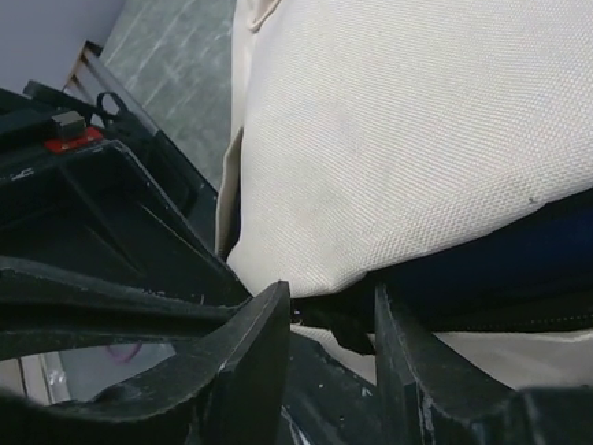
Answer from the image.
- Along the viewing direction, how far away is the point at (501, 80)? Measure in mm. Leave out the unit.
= 124
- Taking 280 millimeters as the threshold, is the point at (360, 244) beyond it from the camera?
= Nope
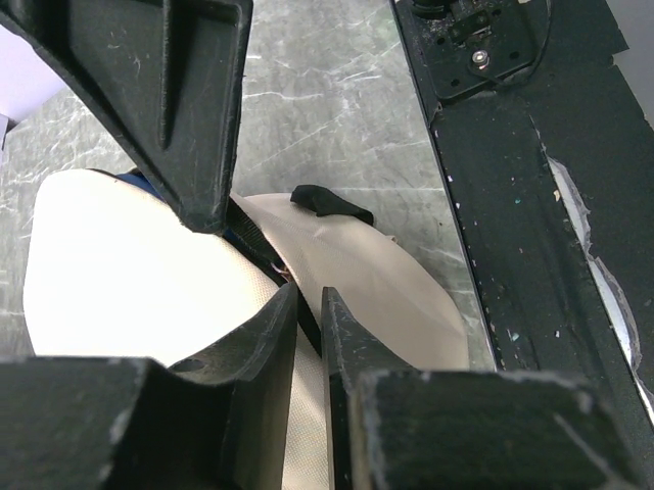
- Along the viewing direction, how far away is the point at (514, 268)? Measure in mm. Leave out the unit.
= 243
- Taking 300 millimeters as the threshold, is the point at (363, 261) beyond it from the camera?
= Nope
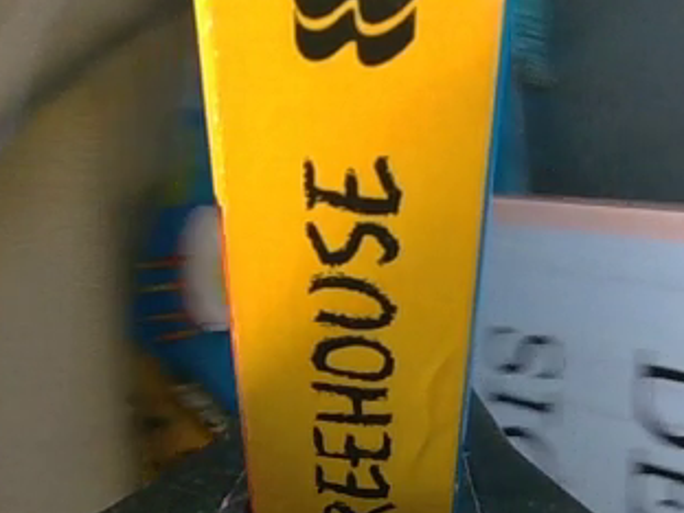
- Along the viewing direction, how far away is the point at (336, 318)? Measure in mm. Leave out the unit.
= 73
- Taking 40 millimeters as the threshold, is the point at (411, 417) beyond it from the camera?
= Yep
